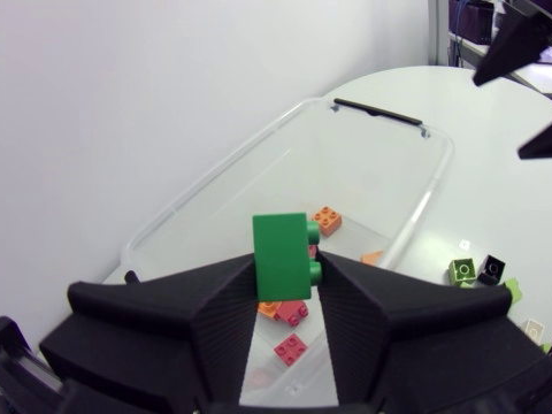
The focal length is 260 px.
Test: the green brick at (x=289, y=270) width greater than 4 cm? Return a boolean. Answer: False
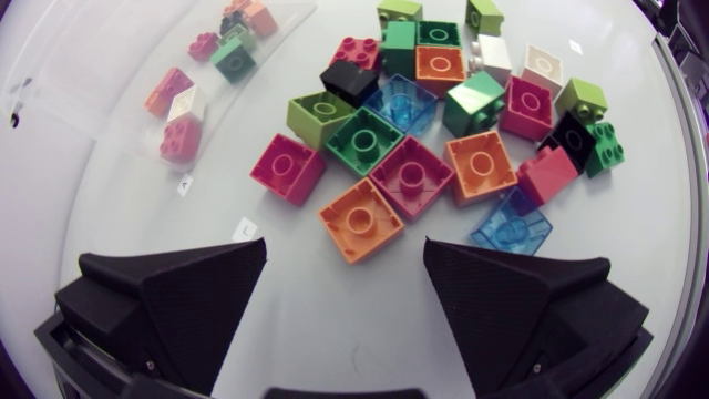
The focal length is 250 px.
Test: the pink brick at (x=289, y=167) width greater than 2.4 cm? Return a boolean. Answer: True
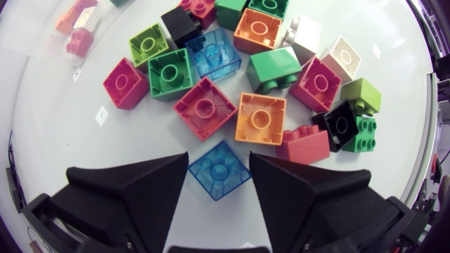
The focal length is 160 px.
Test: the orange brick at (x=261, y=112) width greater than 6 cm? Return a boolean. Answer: False
